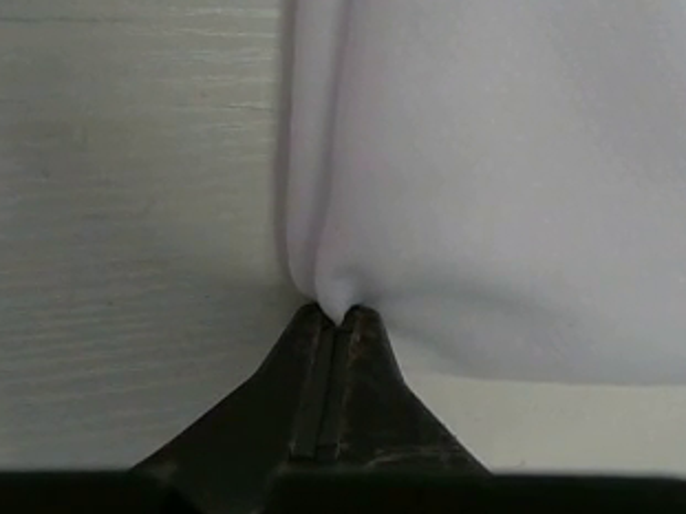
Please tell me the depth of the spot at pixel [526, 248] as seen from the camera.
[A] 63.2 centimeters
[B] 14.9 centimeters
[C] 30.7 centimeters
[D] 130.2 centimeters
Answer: [B]
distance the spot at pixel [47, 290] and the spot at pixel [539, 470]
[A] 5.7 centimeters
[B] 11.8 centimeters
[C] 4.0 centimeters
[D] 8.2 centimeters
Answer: [B]
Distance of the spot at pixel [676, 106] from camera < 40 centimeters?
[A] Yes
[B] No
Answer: [A]
